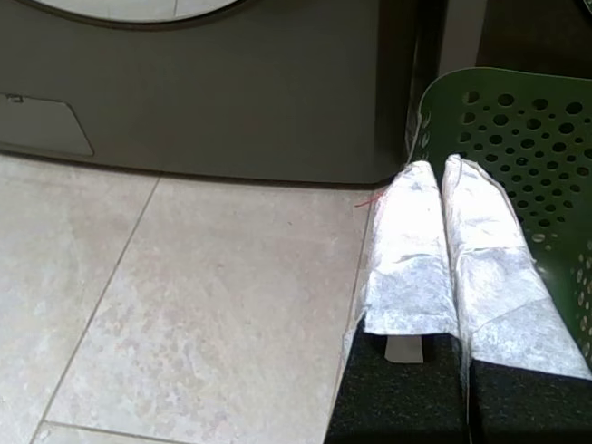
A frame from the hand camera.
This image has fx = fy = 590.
i need the depth for pixel x=244, y=47
A: 1.18 m B: 1.90 m C: 0.74 m D: 3.04 m
C
Quick check: how far is pixel x=244, y=47 from pixel x=254, y=328?
A: 0.18 m B: 0.37 m
B
is pixel x=249, y=33 more distant from the lens than pixel x=138, y=336
A: No B: Yes
A
How far is pixel x=174, y=304 from where the picture was taken?
A: 0.46 m B: 0.24 m C: 0.85 m
C
Depth to pixel x=254, y=328, please.
A: 1.62 m B: 0.82 m C: 0.59 m D: 1.16 m
B
Camera distance of pixel x=6, y=371?
A: 0.52 m B: 0.21 m C: 0.33 m D: 0.82 m
D
